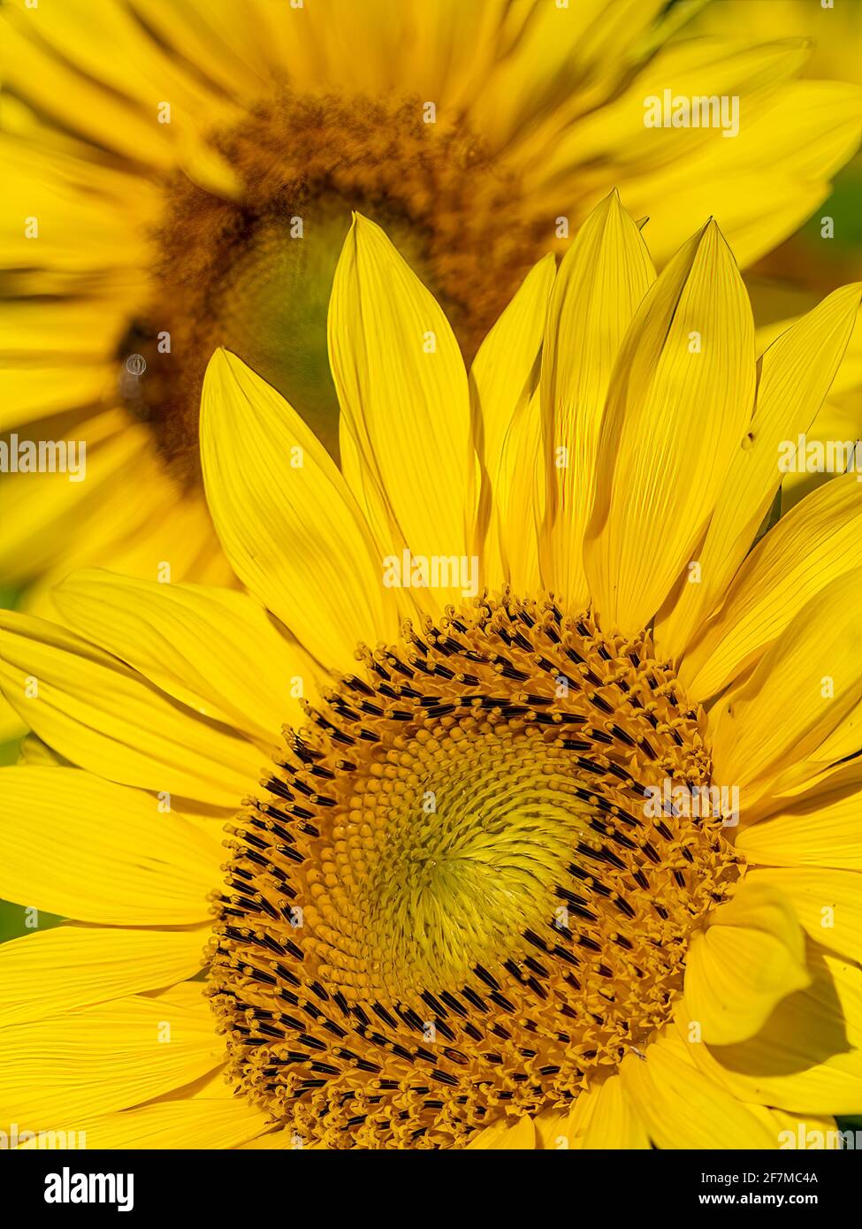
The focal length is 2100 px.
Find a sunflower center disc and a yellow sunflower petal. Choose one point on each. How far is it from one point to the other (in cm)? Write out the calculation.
Sunflower center disc: at (465, 884), depth ≈ 33.5 cm
Yellow sunflower petal: at (585, 377), depth ≈ 33.1 cm
Difference across the image ≈ 8.3 cm
Depth difference = 33.5 - 33.1 = 0.4 cm
Distance = √(difference across the image² + depth difference²) = √(8.3² + 0.4²) = 8.3 cm
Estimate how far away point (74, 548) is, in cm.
36.1
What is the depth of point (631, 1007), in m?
0.313
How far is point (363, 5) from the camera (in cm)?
33.7
